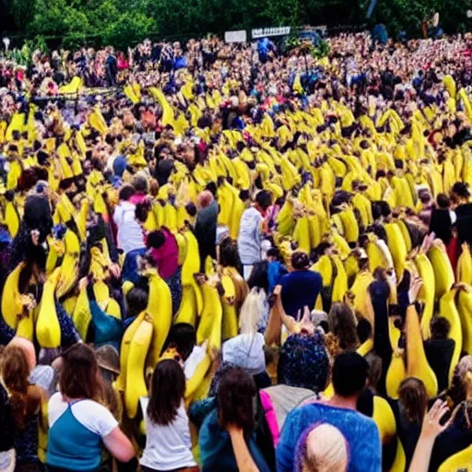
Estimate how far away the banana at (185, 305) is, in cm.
656.6
